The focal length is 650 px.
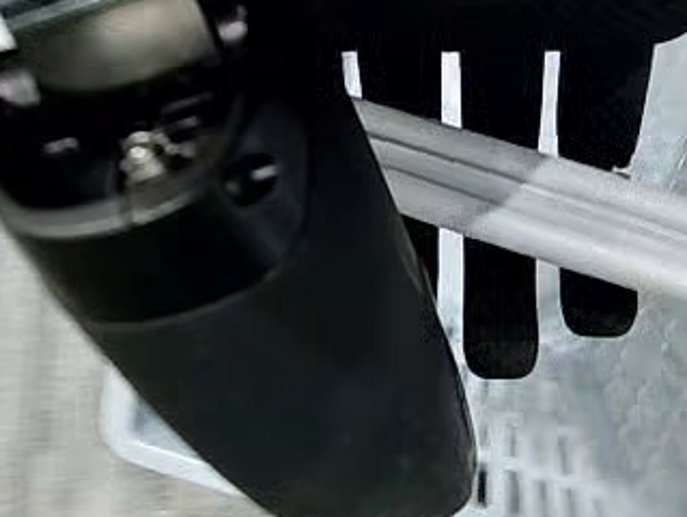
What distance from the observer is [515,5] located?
6.3 centimetres

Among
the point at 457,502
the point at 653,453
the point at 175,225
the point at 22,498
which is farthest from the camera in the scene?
the point at 22,498

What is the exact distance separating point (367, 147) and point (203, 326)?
1.04 inches

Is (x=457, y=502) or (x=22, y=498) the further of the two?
(x=22, y=498)

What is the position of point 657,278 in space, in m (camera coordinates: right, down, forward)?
(0.055, 0.004, 0.106)

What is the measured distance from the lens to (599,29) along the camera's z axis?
0.219 ft

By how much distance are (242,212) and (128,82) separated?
0.58 inches

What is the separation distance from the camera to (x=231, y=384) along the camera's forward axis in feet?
0.251

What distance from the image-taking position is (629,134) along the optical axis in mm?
108

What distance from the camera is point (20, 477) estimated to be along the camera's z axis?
73.0 cm

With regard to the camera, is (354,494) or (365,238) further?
(354,494)

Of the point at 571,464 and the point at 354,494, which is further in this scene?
the point at 571,464

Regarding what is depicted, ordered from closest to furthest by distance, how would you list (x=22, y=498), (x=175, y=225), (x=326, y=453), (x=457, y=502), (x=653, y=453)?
1. (x=175, y=225)
2. (x=326, y=453)
3. (x=457, y=502)
4. (x=653, y=453)
5. (x=22, y=498)

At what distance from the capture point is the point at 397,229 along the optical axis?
0.268 feet

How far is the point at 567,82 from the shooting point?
0.098 meters

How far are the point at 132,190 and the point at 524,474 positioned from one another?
291 millimetres

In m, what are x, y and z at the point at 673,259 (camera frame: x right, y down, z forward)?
(0.059, 0.000, 0.108)

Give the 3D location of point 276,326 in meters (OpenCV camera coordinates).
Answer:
(-0.007, 0.007, 0.071)

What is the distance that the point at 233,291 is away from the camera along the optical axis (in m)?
0.067

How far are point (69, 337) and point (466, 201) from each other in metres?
0.713

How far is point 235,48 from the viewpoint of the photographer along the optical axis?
0.060 metres
